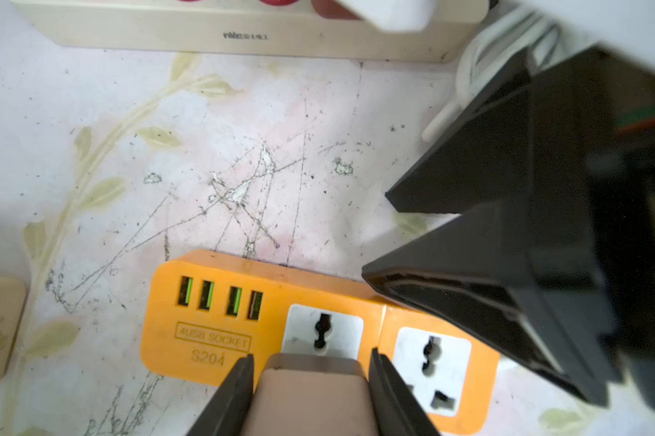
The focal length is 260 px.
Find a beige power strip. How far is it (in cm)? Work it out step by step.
Location: (214, 26)
Opposite edges: (40, 31), (473, 31)
Span in pixels = 473 - 40 = 433 px
Physical span ≈ 23.8 cm
Distance from the camera = focal length * physical span / span in pixels = 260 * 23.8 / 433 = 14.3 cm
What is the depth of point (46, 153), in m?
0.150
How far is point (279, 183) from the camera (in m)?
0.154
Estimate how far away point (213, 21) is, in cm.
13.7
